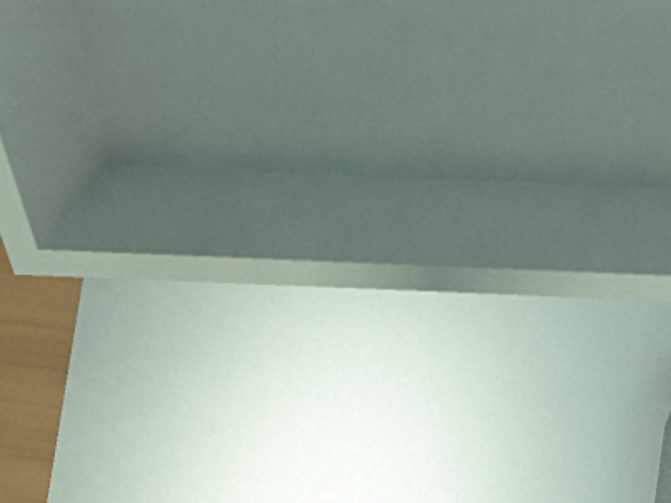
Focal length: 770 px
The spot at pixel (x=218, y=328) is how far from the camera? (Unit: inches)
Approx. 6.6 inches.
How far does the camera sit from the spot at pixel (x=320, y=240)? (Unit: inches)
Approx. 4.7 inches.
Is the distance from the camera to the spot at pixel (x=520, y=403) greater than the distance to the spot at pixel (x=135, y=150)? (yes/no)
Yes.
How far from the camera would you say the spot at pixel (x=102, y=124) is? (Unit: inches)
Approx. 5.5 inches.
